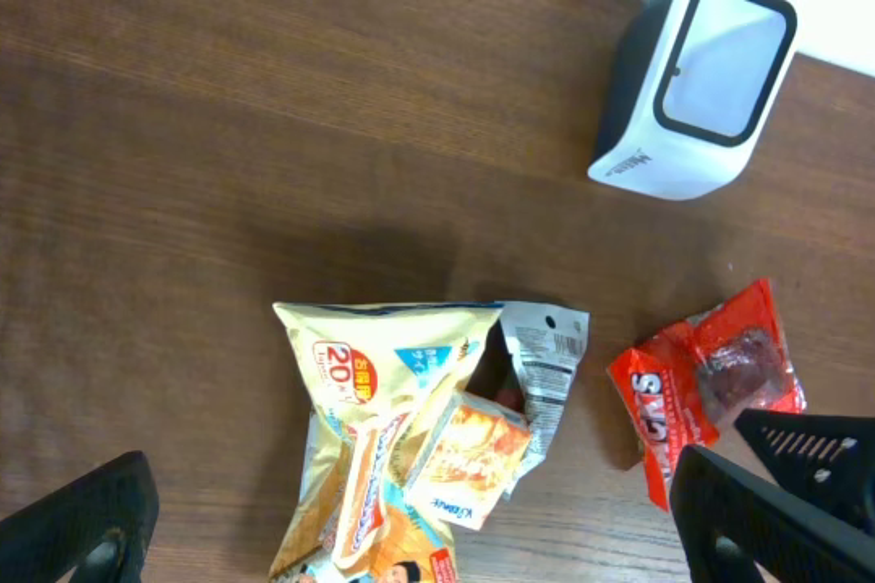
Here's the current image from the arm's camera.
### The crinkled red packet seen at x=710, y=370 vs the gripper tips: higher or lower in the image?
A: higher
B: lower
A

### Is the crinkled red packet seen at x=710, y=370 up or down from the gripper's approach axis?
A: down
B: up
A

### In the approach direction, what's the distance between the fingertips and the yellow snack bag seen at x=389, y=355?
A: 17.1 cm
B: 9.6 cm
A

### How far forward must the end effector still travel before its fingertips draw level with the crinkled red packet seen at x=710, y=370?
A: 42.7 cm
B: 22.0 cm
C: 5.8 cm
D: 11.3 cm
B

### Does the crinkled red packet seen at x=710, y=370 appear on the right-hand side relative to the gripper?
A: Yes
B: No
A

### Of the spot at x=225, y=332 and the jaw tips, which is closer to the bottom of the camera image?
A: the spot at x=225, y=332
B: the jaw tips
B

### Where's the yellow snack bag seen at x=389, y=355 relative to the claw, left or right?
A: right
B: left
B

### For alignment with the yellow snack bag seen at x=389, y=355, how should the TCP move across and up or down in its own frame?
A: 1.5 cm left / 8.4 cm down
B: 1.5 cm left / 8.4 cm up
A

